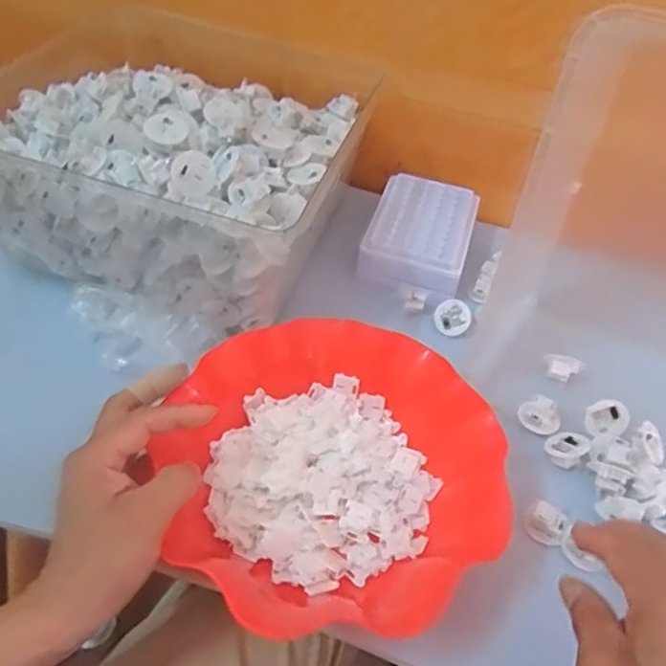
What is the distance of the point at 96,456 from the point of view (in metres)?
0.355

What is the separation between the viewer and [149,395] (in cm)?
40.0

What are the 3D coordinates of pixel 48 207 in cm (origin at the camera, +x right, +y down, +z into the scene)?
(-22.2, -9.8, 47.9)

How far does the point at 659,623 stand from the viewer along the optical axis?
260 millimetres

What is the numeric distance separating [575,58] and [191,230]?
28.6cm

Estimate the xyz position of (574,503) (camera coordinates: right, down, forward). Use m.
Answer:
(0.175, 0.124, 0.446)

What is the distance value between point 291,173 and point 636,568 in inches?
14.30

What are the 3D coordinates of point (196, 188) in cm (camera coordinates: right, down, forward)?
(-10.1, -10.7, 45.4)

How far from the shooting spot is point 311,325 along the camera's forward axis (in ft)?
1.528

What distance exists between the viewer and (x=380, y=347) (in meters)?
0.466

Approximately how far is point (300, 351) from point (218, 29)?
416 millimetres

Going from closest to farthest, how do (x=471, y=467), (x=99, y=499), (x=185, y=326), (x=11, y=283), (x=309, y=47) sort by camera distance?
(x=99, y=499), (x=471, y=467), (x=185, y=326), (x=11, y=283), (x=309, y=47)

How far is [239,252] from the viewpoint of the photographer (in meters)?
0.457

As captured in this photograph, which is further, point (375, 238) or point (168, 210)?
point (375, 238)

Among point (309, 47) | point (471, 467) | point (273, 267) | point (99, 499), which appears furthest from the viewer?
point (309, 47)

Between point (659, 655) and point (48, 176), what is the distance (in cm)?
48.1

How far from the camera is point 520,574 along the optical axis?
0.426 m

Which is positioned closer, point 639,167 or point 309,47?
point 639,167

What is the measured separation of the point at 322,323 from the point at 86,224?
0.203 m

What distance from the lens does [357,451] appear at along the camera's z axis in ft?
1.486

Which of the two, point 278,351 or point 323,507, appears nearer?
point 323,507

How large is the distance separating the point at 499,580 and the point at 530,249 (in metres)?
0.280

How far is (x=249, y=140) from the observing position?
0.498 meters
